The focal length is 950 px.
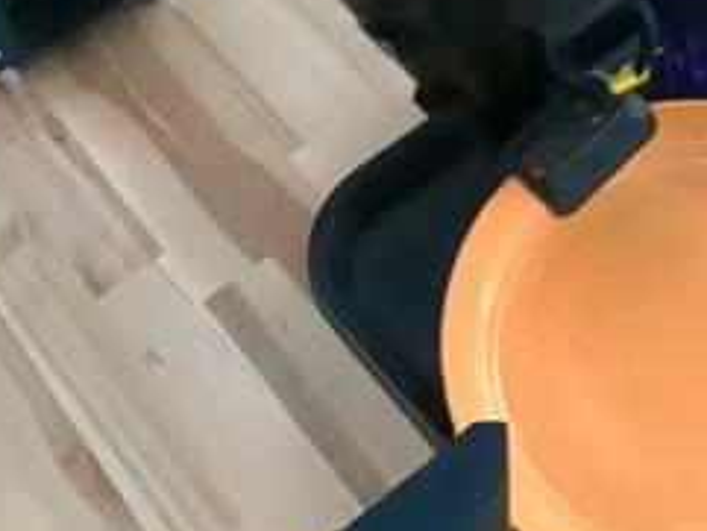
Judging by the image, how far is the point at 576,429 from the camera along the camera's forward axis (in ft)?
1.538

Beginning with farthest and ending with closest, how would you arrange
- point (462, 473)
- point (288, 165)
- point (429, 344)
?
point (288, 165) > point (429, 344) > point (462, 473)

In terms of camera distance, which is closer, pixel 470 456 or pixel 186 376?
pixel 470 456

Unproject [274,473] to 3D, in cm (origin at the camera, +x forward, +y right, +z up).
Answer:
(49.3, -3.8, -10.5)

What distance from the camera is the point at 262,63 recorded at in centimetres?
61.6

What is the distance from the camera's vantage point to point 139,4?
0.656 m

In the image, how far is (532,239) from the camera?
0.493 meters

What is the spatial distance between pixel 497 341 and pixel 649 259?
0.103 m

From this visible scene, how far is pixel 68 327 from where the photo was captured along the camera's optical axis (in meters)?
0.554

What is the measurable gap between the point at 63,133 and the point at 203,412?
208 mm

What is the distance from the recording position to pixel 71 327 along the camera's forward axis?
554mm

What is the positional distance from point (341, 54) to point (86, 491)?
11.55 inches

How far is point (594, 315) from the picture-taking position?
0.495m

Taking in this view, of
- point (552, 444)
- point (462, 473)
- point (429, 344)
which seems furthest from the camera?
point (429, 344)

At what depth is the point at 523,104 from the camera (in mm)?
389

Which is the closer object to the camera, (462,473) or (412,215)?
(462,473)

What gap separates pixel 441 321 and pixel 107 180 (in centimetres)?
23.3

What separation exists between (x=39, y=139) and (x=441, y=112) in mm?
301

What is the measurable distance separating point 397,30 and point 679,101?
0.774ft

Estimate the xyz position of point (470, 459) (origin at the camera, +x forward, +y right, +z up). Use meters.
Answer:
(0.093, 0.012, -0.019)

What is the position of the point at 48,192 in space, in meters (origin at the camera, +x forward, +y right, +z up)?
(0.599, -0.173, 0.042)

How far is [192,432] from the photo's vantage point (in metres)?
0.512
